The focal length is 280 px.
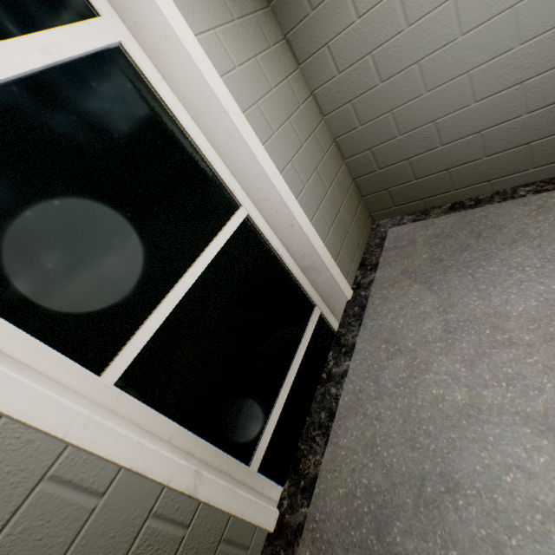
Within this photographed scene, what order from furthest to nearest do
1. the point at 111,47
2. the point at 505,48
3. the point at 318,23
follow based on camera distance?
the point at 318,23, the point at 505,48, the point at 111,47

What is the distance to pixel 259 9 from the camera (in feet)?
4.98

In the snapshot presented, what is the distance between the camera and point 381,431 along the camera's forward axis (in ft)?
3.89

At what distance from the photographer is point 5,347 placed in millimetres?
762

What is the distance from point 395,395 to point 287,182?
119 centimetres

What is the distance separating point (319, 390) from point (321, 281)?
2.18ft

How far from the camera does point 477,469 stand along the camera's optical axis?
94cm

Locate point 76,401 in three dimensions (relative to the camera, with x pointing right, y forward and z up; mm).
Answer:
(-540, 747, -335)

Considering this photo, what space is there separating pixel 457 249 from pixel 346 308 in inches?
29.1

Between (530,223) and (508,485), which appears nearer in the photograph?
(508,485)

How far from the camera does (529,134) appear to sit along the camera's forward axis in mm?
1537

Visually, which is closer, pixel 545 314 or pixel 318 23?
pixel 545 314

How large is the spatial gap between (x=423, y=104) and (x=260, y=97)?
97 cm

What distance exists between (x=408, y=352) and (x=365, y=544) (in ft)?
2.51

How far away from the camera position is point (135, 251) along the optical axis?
3.51 feet

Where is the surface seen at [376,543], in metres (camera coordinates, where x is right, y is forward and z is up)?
(0.34, 0.95, -0.91)

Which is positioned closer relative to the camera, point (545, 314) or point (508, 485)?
point (508, 485)

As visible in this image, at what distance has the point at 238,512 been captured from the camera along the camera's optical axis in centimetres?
104

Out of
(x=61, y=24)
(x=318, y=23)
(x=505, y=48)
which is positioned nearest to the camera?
(x=61, y=24)

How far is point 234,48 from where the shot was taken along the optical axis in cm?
134

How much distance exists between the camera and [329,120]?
1.91m

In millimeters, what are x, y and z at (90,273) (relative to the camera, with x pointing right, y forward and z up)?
(-642, 953, 13)

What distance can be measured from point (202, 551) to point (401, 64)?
2391 mm
